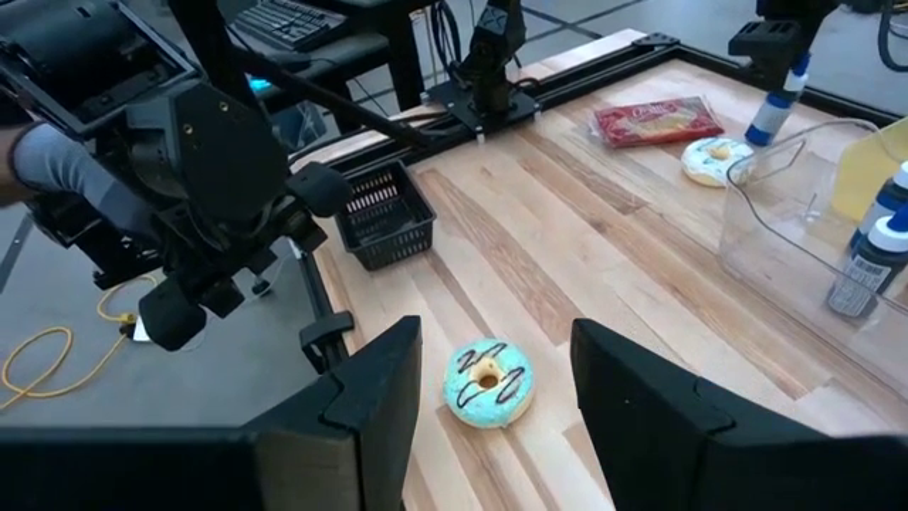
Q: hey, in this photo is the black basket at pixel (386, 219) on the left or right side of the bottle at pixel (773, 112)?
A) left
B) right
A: A
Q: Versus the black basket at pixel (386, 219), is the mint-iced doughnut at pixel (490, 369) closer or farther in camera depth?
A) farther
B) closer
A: B
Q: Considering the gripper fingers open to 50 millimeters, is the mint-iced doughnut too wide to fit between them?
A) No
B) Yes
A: B
